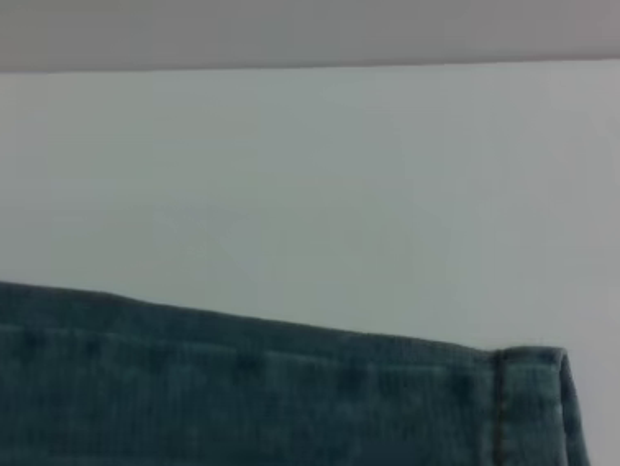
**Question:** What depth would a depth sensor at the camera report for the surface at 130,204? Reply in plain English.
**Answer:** About 32.6 cm.

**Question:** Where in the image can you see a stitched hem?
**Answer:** 527,422

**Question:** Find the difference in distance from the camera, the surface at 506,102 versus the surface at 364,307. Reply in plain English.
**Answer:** The surface at 506,102 sits 6.9 cm further back.

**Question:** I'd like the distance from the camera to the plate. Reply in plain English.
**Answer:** I can't tell, because I don't see any plate.

